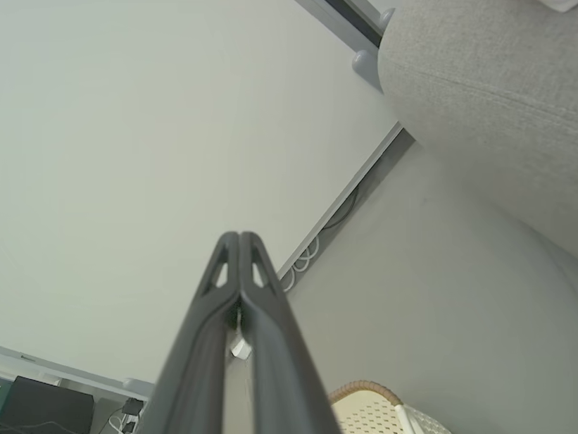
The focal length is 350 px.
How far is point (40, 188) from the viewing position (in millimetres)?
583

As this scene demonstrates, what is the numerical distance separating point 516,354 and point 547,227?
241 mm

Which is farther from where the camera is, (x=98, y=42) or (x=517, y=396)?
(x=98, y=42)

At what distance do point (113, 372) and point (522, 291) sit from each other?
0.890 m

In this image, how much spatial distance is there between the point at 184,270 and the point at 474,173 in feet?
1.958

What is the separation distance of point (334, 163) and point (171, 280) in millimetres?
440

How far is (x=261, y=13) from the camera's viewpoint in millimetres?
570

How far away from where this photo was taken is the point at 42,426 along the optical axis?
1.420 metres

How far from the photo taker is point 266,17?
0.575 m

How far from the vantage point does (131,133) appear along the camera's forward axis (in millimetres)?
590

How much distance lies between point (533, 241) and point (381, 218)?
0.290 meters

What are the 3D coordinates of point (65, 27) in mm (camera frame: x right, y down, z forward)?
(-346, -296, 491)

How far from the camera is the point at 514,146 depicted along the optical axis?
0.795 feet

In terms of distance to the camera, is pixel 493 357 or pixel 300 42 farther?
pixel 300 42

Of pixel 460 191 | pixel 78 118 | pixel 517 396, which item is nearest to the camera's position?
pixel 517 396

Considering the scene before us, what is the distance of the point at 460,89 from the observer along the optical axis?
275 millimetres

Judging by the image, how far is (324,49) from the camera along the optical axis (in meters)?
0.628

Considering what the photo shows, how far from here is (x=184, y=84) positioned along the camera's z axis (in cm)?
58.1

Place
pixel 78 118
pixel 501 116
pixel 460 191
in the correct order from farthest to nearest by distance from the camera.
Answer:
1. pixel 460 191
2. pixel 78 118
3. pixel 501 116

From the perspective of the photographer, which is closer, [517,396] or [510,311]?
[517,396]

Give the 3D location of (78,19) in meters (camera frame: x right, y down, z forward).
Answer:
(-0.324, -0.307, 0.492)

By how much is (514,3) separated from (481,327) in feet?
1.373

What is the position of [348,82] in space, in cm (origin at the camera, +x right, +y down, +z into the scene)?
(10.9, -25.3, 66.9)
